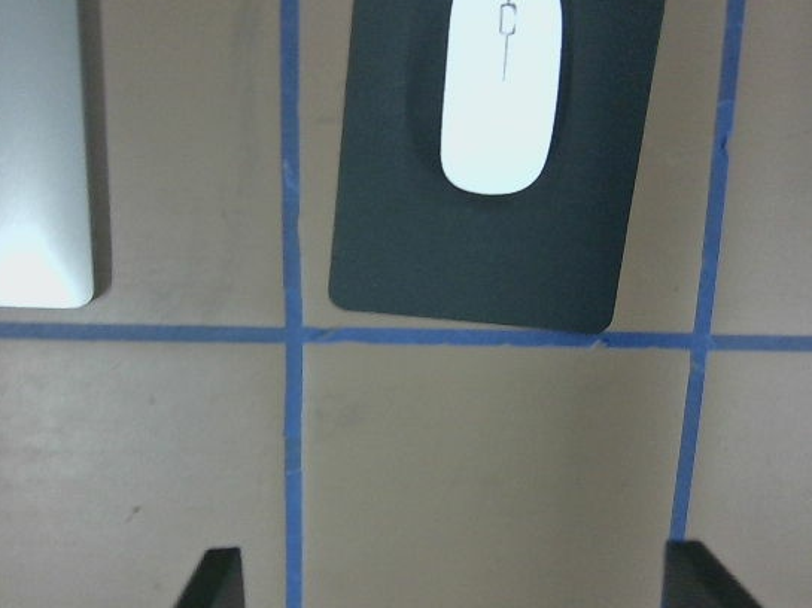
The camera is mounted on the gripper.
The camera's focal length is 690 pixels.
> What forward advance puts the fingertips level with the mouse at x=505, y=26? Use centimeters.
The mouse at x=505, y=26 is 20.2cm ahead.
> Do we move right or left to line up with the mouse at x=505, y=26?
Right for the mouse at x=505, y=26.
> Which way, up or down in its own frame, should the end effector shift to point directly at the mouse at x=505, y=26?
Move up.
